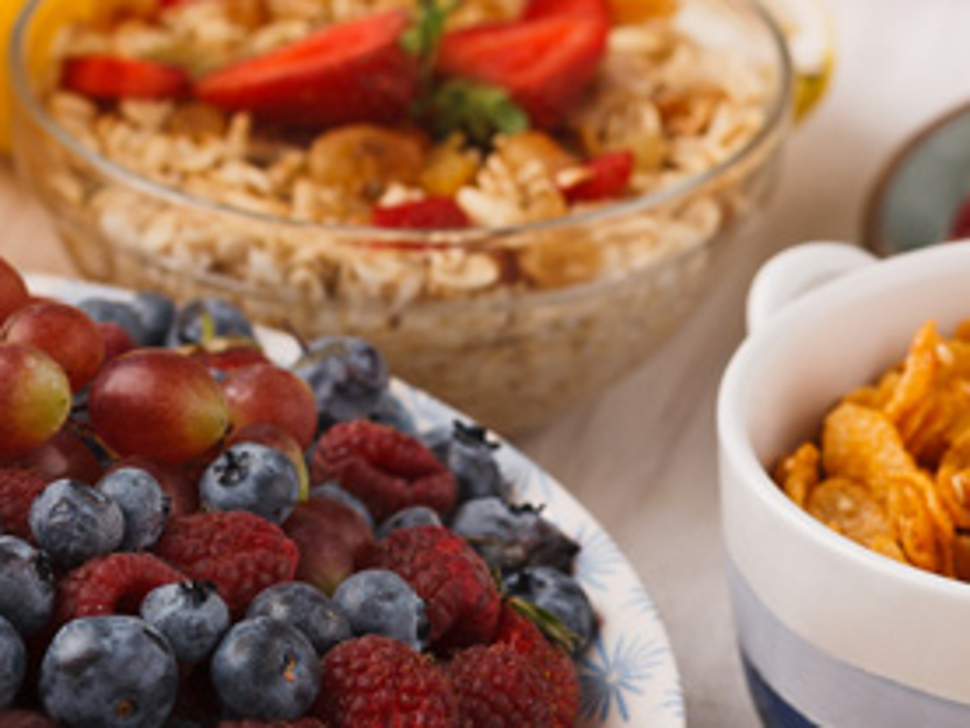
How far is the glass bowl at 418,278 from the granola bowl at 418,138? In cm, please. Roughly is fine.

Looks like 4 cm.

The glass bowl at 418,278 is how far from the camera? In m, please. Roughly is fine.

0.59 m from the camera.

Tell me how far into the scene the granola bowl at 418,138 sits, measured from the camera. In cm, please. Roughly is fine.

Roughly 63 cm from the viewpoint.

